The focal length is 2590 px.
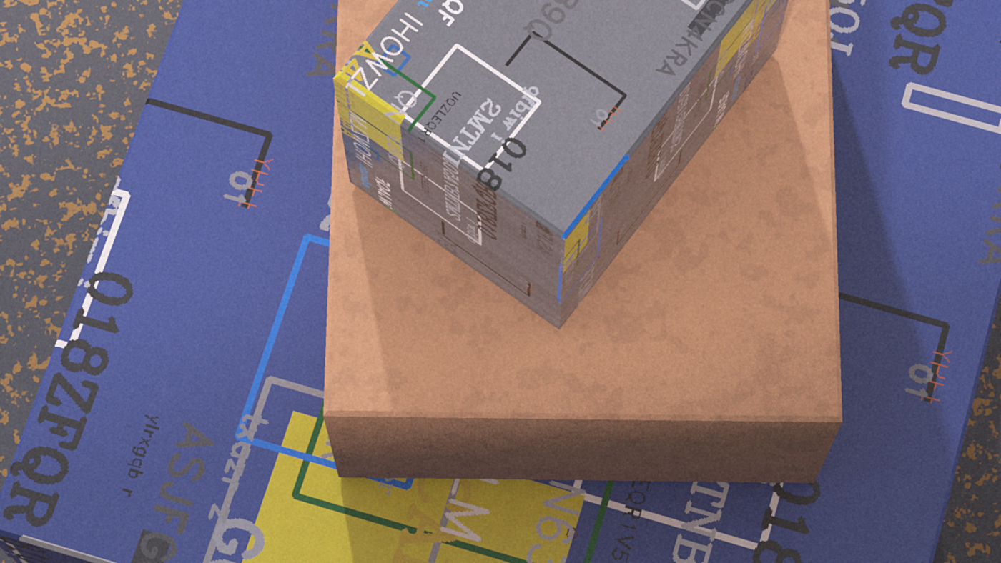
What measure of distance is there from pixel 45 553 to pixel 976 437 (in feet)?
0.79

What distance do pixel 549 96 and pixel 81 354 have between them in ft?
0.41

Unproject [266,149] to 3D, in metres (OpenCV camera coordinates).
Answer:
(-0.045, -0.025, 0.498)

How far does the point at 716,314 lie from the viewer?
441mm

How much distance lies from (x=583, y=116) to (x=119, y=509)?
5.12 inches

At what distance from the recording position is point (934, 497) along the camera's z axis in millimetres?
476

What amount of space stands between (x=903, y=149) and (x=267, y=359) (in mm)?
128

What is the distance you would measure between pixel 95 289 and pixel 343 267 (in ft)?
0.22

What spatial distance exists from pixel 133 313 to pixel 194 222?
0.83 inches

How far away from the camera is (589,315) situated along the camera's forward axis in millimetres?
441

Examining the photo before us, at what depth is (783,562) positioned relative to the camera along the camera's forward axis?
1.549 feet

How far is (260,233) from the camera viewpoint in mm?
493

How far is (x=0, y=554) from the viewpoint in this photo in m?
0.61

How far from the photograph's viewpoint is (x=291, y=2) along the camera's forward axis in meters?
0.51

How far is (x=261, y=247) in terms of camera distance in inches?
19.36

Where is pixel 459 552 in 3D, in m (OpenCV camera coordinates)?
(-0.008, 0.050, 0.473)

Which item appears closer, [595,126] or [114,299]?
[595,126]

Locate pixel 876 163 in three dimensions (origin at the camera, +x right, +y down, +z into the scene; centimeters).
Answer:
(7.2, -2.3, 49.7)

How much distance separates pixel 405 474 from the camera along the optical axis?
0.47m
